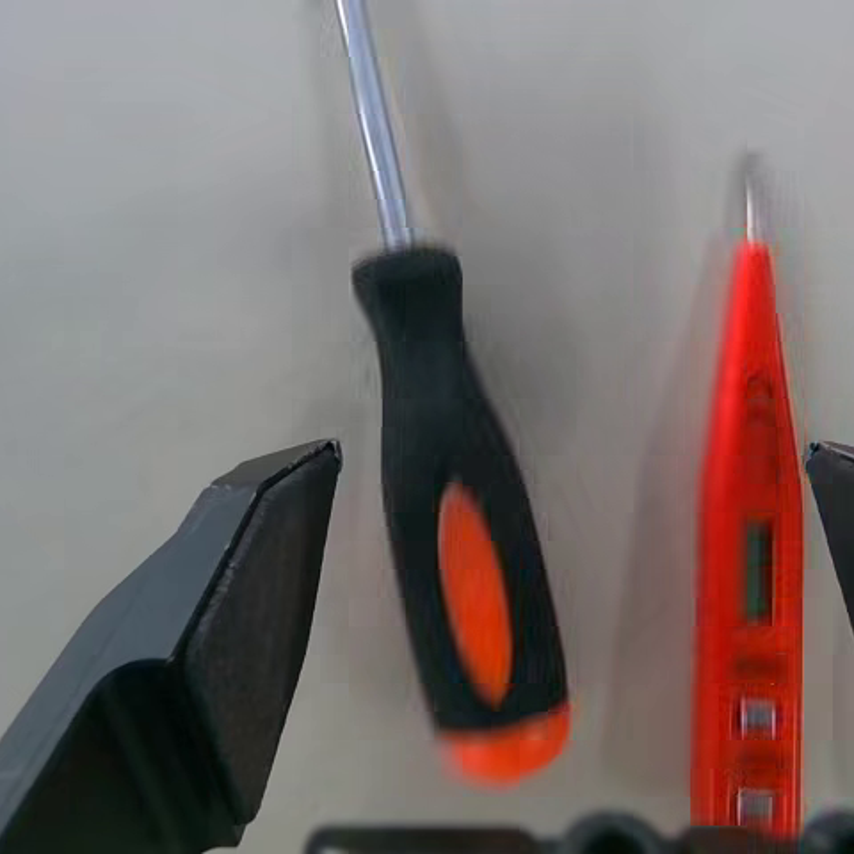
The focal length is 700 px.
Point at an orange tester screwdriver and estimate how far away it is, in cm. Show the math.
Location: (746, 689)
Edges: (701, 497), (800, 501)
Size in the image = √((800 − 701)² + (501 − 497)²) = 99 px
Real size ≈ 1.6 cm
Distance from the camera = focal length × real size ÷ size in the image = 700 × 1.6 ÷ 99 = 11.3 cm
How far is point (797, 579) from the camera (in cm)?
11.4
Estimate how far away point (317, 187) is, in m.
0.112
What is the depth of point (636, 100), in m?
0.120
